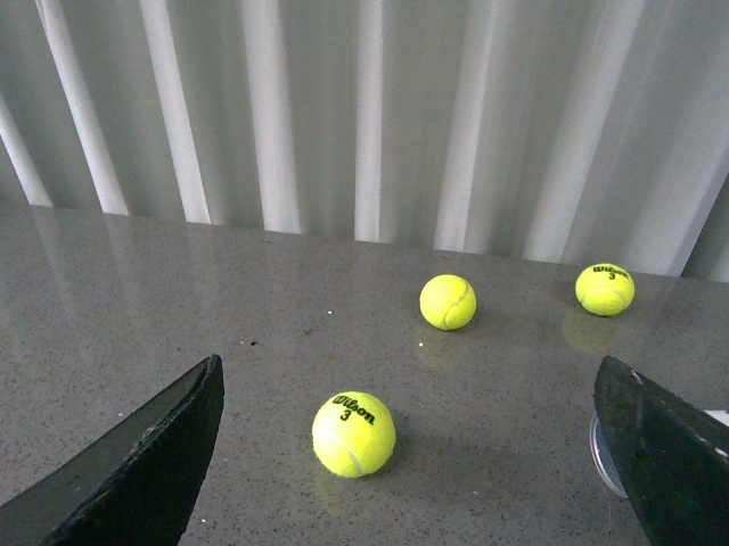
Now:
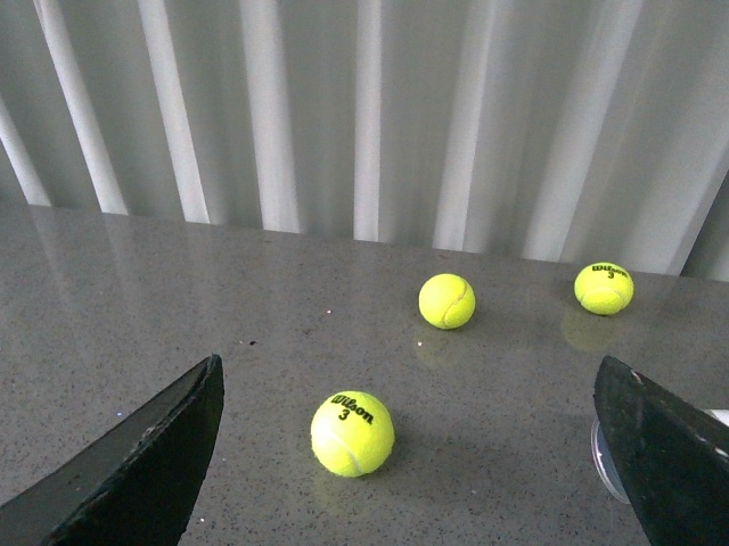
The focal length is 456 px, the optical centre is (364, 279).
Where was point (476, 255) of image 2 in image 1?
[477, 256]
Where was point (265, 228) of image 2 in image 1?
[266, 228]
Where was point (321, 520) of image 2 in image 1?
[323, 521]
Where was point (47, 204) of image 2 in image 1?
[48, 204]
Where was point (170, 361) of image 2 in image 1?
[171, 361]
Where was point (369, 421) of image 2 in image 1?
[371, 422]
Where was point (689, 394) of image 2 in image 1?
[690, 395]
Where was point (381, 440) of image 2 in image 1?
[382, 441]
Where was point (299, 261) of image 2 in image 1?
[299, 261]
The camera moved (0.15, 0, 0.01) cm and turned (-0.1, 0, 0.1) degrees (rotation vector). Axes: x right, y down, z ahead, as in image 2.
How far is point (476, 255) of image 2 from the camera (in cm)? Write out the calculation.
In image 1: (477, 256)
Lens distortion: small
Without the rotation = (477, 256) rotated by (0.1, 0, -0.1) degrees = (477, 255)
Shift in x = 477 - 476 = 1 px, too small to triangulate
Depth by eye ≈ 73.2 cm
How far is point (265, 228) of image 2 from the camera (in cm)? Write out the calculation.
In image 1: (266, 228)
Lens distortion: small
Without the rotation = (266, 228) rotated by (0.1, 0, -0.1) degrees = (266, 227)
Shift in x = 266 - 265 = 1 px, too small to triangulate
Depth by eye ≈ 78.7 cm
